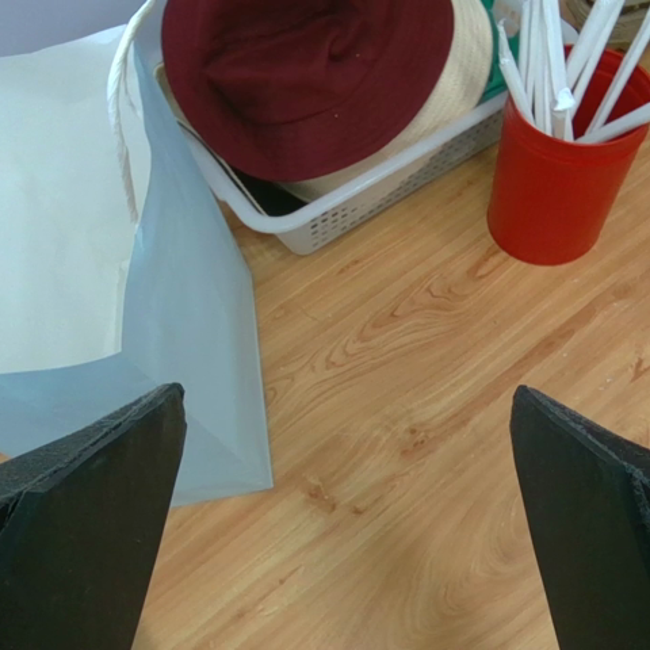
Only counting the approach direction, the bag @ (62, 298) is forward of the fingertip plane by 0.211 m.
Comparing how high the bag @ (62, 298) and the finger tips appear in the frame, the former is higher.
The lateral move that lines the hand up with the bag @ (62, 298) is 0.214 m left.
